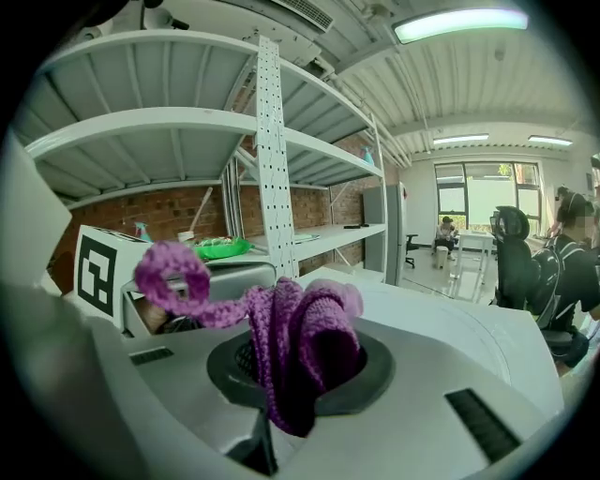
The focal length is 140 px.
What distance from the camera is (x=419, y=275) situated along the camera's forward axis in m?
2.169

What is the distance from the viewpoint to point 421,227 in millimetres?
3401

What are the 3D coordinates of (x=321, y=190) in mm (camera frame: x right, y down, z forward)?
(207, -544, 1507)

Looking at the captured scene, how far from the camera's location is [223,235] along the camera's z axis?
35.82 inches

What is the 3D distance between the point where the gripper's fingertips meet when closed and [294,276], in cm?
39.5

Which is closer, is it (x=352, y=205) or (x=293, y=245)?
(x=293, y=245)

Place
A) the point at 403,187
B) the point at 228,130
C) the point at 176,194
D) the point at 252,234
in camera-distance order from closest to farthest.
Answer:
the point at 228,130 < the point at 176,194 < the point at 252,234 < the point at 403,187

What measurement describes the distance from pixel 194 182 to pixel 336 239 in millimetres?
855

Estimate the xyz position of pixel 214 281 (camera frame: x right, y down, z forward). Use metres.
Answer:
(-0.069, 0.033, 0.098)

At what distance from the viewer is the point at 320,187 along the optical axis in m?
1.366

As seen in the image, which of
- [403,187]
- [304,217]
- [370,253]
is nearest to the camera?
[304,217]

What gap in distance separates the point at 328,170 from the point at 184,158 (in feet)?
2.746

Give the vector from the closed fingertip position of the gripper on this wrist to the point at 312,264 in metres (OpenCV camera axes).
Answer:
(0.116, 0.212, 1.371)

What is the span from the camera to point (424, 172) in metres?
3.072

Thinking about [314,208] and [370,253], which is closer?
[314,208]

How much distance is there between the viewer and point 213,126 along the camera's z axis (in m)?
0.276

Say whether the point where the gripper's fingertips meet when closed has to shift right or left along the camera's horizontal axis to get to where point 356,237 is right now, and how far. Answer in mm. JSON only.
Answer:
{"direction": "right", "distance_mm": 301}

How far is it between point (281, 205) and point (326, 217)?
1.222m

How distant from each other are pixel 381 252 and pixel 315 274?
6.544 ft

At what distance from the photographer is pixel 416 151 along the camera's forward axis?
3051mm

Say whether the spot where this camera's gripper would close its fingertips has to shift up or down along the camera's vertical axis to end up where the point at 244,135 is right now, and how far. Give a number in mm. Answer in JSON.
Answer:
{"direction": "up", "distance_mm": 400}

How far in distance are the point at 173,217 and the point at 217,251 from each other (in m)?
0.641

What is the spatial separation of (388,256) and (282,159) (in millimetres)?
2081

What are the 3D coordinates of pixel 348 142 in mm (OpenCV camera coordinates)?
(695, -1470, 1843)

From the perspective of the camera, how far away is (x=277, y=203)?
42.5 cm

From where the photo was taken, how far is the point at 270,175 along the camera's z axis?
395 millimetres

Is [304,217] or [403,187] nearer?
[304,217]
